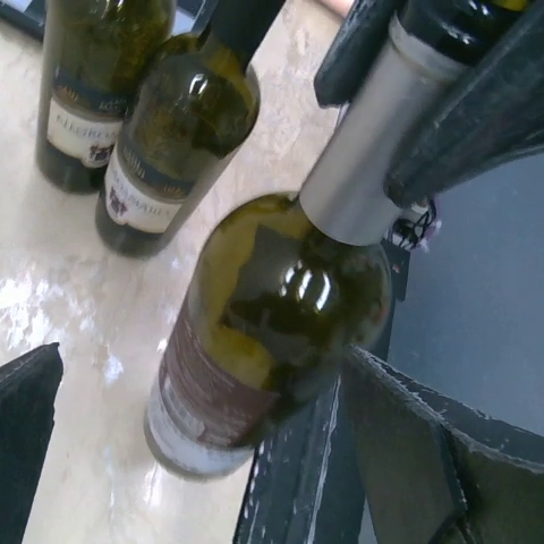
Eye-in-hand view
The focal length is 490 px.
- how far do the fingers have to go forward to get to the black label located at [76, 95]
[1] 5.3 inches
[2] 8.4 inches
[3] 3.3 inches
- 2
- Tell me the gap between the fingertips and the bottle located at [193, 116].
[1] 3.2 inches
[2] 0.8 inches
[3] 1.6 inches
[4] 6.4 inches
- 4
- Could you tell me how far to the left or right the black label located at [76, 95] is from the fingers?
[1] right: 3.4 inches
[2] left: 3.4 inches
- 2
